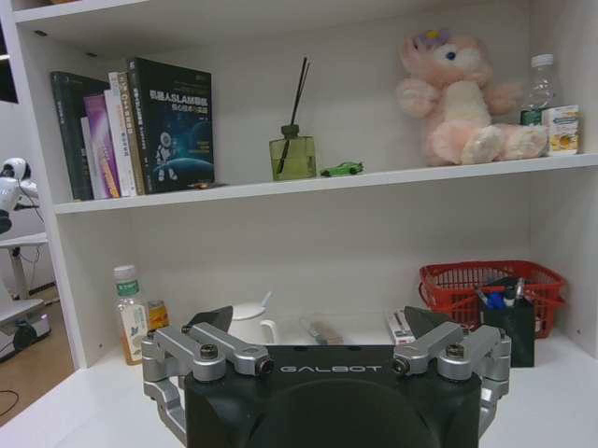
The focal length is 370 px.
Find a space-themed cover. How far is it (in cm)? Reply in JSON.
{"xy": [171, 95], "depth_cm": 29.7}
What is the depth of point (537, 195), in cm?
30.5
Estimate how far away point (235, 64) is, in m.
0.328
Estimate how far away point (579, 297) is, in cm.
25.7
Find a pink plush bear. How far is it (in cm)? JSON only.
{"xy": [449, 92], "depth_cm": 26.8}
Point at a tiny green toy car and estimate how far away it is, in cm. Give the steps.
Position in the image: (348, 168)
Opposite edges: (321, 170), (363, 167)
Span in the image = sqrt((363 - 321)^2 + (170 - 167)^2) = 42 px
Real span: about 3.1 cm
Depth = focal length * real span / span in the image = 370 * 3.1 / 42 = 27.3 cm
